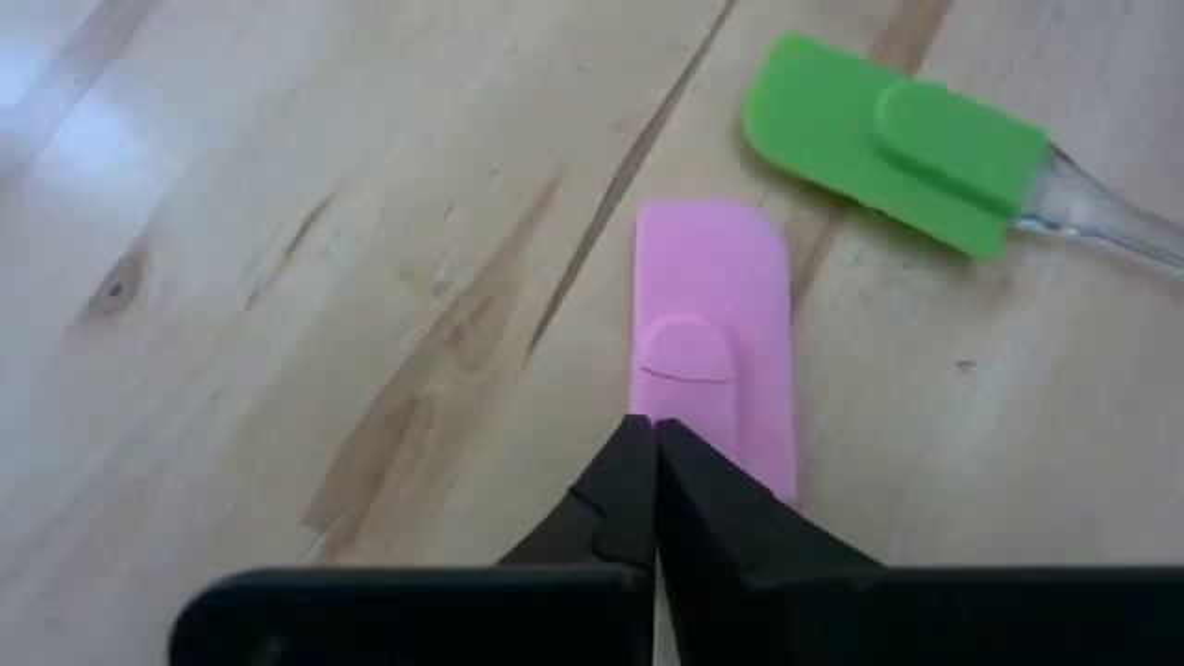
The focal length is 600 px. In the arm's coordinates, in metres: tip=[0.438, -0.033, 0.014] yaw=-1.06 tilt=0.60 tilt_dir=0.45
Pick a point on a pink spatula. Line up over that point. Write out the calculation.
Pink spatula: pixel (713, 361)
Going straight down, the gripper lands at: (649, 444)
Gap right in the picture ≈ 0.011 m
Gap up in the picture ≈ 0.016 m
Picture right, in the arm's axes = (cos(yaw), sin(yaw)) = (cos(-1.06), sin(-1.06)) = (0.489, -0.872)
Picture up, in the arm's axes = (-sin(yaw), cos(yaw)) = (0.872, 0.489)
Move = gap right × picture right + gap up × picture up = 0.011 × (0.489, -0.872) + 0.016 × (0.872, 0.489) = (0.019, -0.002) m
Target = tip + move = (0.438, -0.033) + (0.019, -0.002) = (0.457, -0.035) m
Length of the move = √(0.019² + (-0.002)²) = 0.019 m
Lined up before moving (within 0.02 m)? 0.019 < 0.02, so yes
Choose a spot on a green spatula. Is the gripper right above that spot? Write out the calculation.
Green spatula: pixel (901, 143)
Going straight down, the gripper lands at: (649, 444)
Gap right in the picture ≈ 0.050 m
Gap up in the picture ≈ 0.059 m
Picture right, in the arm's axes = (cos(yaw), sin(yaw)) = (cos(-1.06), sin(-1.06)) = (0.489, -0.872)
Picture up, in the arm's axes = (-sin(yaw), cos(yaw)) = (0.872, 0.489)
Move = gap right × picture right + gap up × picture up = 0.050 × (0.489, -0.872) + 0.059 × (0.872, 0.489) = (0.076, -0.015) m
Target = tip + move = (0.438, -0.033) + (0.076, -0.015) = (0.514, -0.048) m
Length of the move = √(0.076² + (-0.015)²) = 0.077 m
Lined up (within 0.02 m)? 0.077 ≥ 0.02, so no
